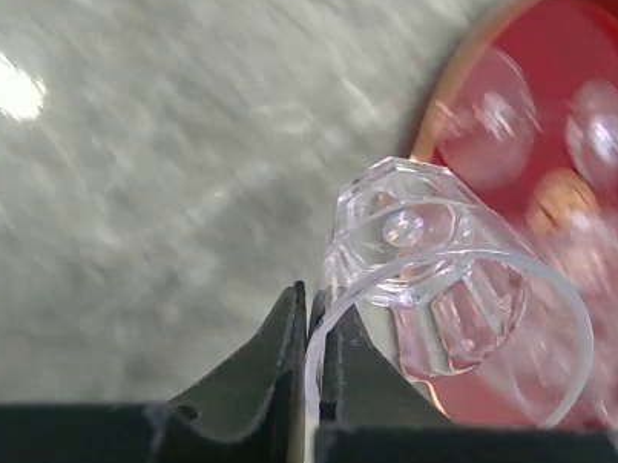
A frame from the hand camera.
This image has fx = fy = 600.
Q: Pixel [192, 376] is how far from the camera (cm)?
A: Roughly 26.4 cm.
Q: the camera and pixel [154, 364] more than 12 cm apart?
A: Yep
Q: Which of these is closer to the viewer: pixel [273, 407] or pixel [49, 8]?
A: Should be pixel [273, 407].
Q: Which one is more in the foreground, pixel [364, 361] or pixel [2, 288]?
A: Should be pixel [364, 361].
